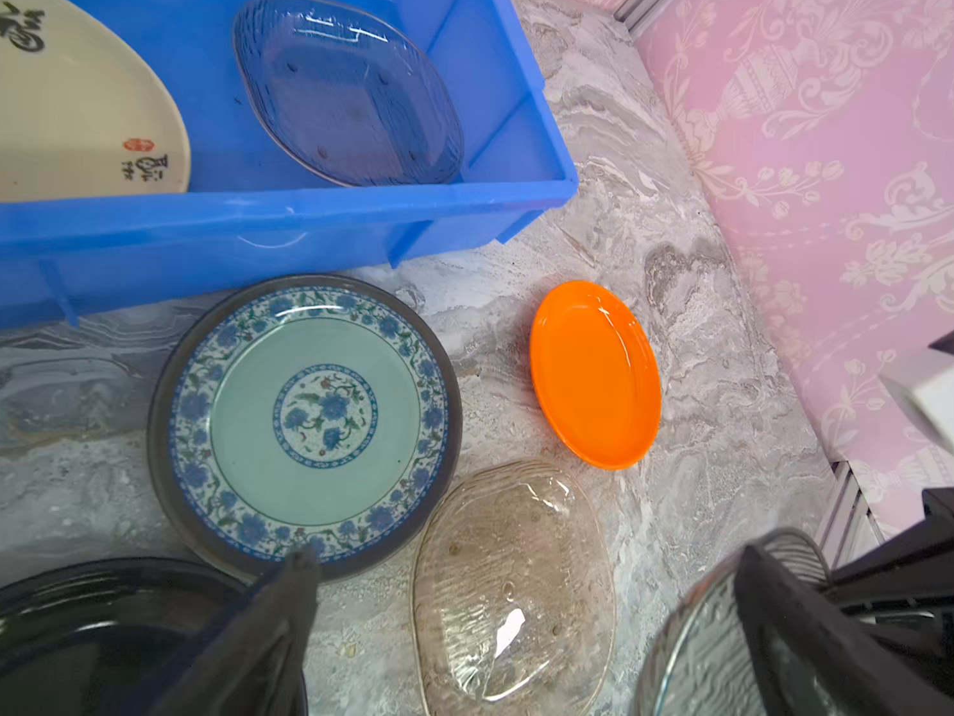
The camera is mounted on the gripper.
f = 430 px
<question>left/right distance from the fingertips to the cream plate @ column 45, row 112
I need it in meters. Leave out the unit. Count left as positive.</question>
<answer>0.225</answer>
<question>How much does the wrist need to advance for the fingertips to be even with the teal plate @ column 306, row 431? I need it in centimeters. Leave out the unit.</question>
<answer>12.0</answer>
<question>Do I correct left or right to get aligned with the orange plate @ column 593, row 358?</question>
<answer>right</answer>
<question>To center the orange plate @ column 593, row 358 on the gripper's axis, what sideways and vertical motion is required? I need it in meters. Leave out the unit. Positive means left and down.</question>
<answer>-0.059, 0.110</answer>
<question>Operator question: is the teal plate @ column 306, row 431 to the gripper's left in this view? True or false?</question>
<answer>true</answer>
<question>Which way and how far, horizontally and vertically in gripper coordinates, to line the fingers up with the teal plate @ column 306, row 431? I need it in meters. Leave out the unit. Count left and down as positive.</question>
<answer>0.118, 0.064</answer>
